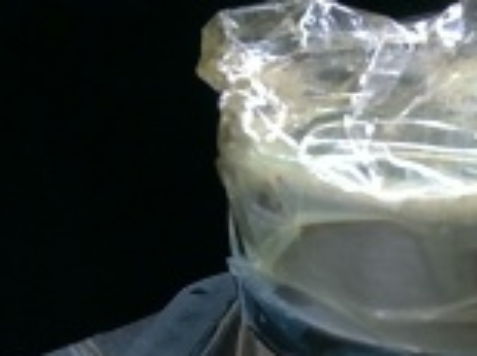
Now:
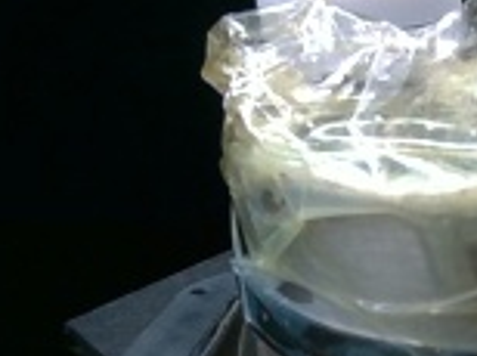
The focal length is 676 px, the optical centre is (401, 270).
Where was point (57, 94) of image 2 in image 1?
[151, 25]
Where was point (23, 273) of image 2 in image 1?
[110, 200]
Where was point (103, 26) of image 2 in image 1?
out of view
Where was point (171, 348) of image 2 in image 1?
on the gripper
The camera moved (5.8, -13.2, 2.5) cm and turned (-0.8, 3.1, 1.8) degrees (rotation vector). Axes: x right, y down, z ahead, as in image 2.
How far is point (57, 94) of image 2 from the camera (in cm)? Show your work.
Same point in image 1: (151, 25)
Lens distortion: small
Without the rotation = (151, 25) rotated by (0.8, -3.1, -1.8) degrees = (99, 17)
Shift in y = 17 - 94 = -77 px
Pixels from centre = 17 - 270 = -253 px
Depth = (focal length * move down - pixels from centre * move ahead) / shift = (676 * (-13.2) - (-253) * 2.5) / (-77) = (-8923.2 - (-632.5)) / (-77) = -8290.7 / (-77) = 107.7 cm
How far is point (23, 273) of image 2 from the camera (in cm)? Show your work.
Same point in image 1: (110, 200)
Lens distortion: small
Without the rotation = (110, 200) rotated by (0.8, -3.1, -1.8) degrees = (63, 199)
Shift in y = 199 - 273 = -74 px
Pixels from centre = 199 - 270 = -71 px
Depth = (focal length * move down - pixels from centre * move ahead) / shift = (676 * (-13.2) - (-71) * 2.5) / (-74) = (-8923.2 - (-177.5)) / (-74) = -8745.7 / (-74) = 118.2 cm
